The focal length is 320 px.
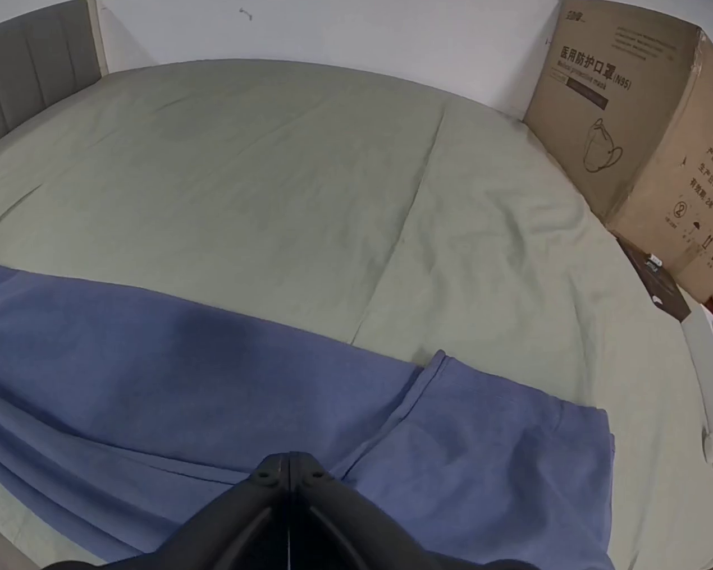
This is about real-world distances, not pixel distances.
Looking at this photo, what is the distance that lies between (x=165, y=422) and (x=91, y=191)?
1.038 ft

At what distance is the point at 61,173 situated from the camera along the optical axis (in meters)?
0.303

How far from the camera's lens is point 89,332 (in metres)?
0.170

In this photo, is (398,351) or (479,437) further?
(398,351)

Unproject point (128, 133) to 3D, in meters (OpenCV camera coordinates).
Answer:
(-0.348, -0.265, 0.391)

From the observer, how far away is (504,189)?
0.454m

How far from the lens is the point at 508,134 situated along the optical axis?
70.4 centimetres

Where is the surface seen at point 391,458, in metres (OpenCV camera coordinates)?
(0.023, 0.093, 0.158)

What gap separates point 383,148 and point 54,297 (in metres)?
0.439

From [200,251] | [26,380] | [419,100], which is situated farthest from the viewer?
[419,100]

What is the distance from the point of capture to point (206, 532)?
1.92 inches

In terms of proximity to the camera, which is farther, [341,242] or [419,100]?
[419,100]

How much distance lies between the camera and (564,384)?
0.241 meters

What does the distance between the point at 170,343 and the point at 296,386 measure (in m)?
0.088

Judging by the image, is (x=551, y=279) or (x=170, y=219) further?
(x=551, y=279)

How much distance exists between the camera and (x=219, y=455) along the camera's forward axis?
0.461ft

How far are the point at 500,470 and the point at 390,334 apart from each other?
0.400 feet

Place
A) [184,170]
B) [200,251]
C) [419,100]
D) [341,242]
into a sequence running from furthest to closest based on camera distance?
[419,100] → [184,170] → [341,242] → [200,251]

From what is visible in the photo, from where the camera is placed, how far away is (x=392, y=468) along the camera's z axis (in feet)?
0.507

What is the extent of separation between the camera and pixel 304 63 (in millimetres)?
830

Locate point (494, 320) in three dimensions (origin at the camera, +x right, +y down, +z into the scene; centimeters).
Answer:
(12.3, 2.7, 26.7)

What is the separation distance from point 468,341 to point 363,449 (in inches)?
5.04

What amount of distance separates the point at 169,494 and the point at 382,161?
42.0cm
